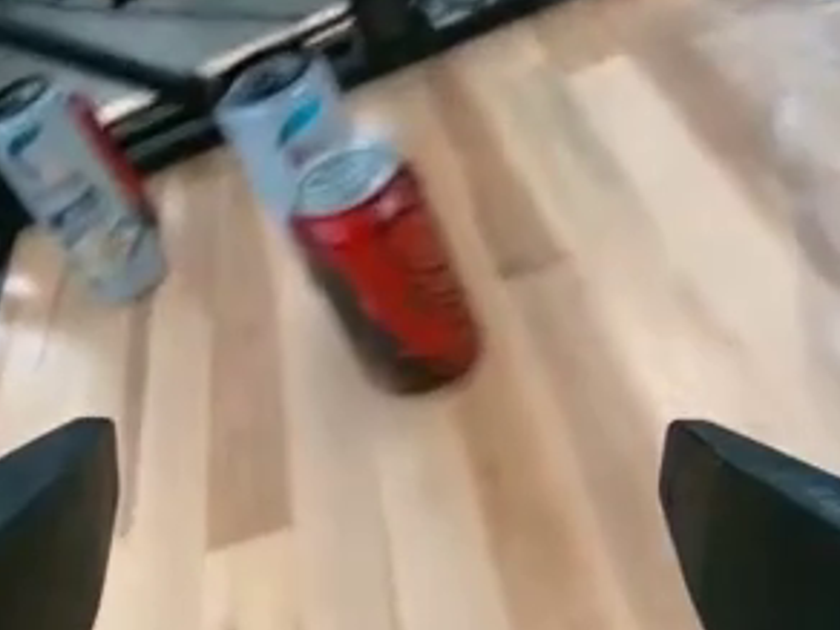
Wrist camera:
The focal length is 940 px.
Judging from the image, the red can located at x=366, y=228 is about 12cm long.
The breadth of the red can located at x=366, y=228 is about 6cm.
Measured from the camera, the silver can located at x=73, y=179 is 60cm away.
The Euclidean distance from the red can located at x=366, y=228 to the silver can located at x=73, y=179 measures 26cm.
